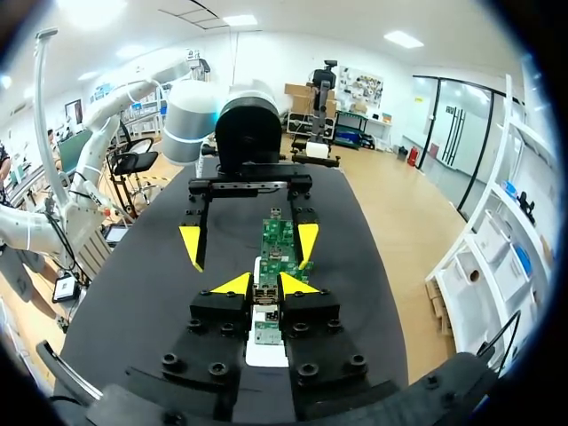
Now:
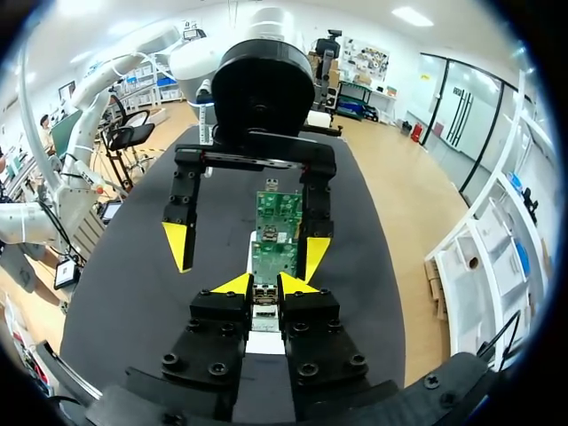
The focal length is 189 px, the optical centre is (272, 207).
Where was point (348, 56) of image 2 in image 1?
[344, 85]
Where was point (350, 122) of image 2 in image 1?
[347, 152]
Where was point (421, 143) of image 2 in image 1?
[417, 166]
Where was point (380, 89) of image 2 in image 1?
[375, 116]
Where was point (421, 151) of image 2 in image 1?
[417, 174]
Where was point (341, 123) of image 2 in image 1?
[338, 153]
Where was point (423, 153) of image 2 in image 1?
[420, 177]
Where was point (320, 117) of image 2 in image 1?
[318, 148]
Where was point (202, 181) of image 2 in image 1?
[211, 207]
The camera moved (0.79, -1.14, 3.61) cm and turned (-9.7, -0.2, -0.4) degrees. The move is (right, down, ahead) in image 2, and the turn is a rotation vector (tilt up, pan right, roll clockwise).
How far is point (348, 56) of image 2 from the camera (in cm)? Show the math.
Match in image 1: (344, 85)
Lens distortion: too large to triangulate
Depth by eye ≈ 274.1 cm
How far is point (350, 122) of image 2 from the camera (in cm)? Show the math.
Match in image 1: (347, 152)
Lens distortion: too large to triangulate
Depth by eye ≈ 305.6 cm
